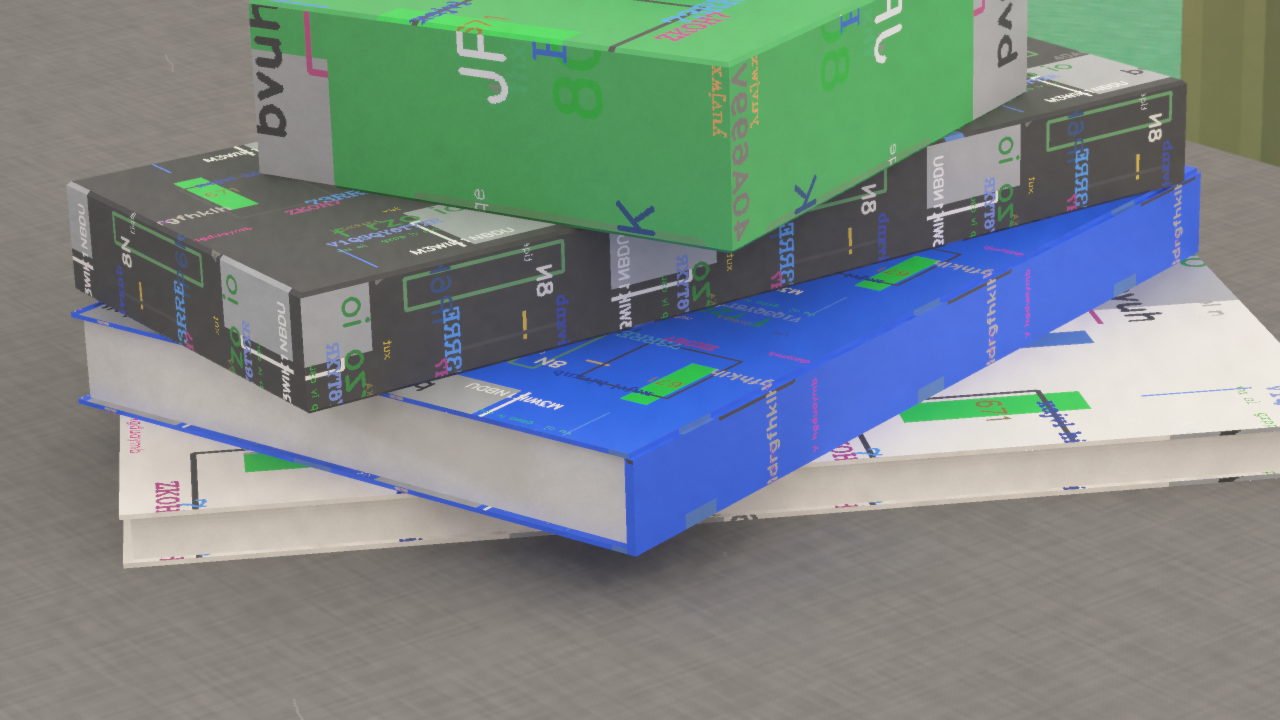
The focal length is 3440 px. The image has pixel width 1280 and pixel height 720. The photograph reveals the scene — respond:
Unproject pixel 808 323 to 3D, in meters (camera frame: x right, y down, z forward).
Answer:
(0.033, -0.007, 0.679)

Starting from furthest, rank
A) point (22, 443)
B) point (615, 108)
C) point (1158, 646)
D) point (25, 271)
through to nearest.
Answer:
point (25, 271) → point (22, 443) → point (615, 108) → point (1158, 646)

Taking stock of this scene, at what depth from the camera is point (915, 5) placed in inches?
27.26

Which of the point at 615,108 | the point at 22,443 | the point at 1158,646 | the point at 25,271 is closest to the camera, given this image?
the point at 1158,646

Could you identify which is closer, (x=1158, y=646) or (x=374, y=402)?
(x=1158, y=646)

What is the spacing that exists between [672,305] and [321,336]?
8.1 centimetres

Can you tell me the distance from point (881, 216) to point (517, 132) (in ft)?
0.289

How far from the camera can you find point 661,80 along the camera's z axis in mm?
641

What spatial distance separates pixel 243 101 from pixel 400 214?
29.7 centimetres

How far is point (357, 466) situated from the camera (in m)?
0.662

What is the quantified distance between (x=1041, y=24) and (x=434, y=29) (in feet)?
11.351

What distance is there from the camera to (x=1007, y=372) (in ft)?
2.320

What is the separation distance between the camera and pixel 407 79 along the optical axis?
673 millimetres

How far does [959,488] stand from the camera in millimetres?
671

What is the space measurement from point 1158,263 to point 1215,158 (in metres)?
0.129

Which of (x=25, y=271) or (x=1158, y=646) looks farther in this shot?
(x=25, y=271)

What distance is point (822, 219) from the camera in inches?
27.56

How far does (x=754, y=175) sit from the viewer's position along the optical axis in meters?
0.647

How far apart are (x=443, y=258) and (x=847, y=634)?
0.106 meters

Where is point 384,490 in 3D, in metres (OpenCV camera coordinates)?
(-0.049, 0.025, 0.655)

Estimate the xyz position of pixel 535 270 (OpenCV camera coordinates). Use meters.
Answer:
(-0.020, -0.017, 0.660)

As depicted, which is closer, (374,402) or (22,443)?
(374,402)

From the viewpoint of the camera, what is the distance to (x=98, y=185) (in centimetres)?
69.9
